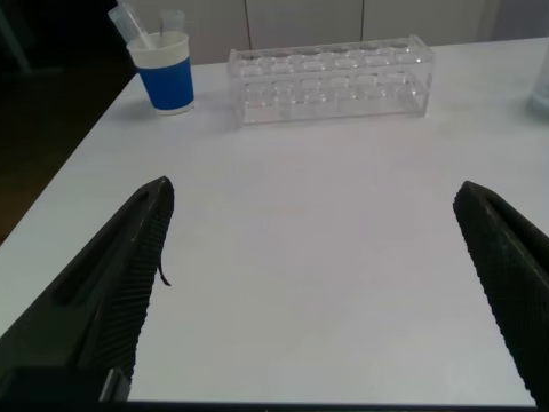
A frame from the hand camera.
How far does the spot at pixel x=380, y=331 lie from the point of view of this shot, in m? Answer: about 0.244 m
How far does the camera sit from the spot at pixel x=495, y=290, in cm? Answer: about 9.7 cm
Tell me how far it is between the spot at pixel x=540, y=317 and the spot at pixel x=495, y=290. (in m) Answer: about 0.017 m
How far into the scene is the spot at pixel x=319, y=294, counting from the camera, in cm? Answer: about 27.1 cm
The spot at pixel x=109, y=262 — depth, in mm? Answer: about 85 mm
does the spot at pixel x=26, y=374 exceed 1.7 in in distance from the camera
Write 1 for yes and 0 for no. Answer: 1
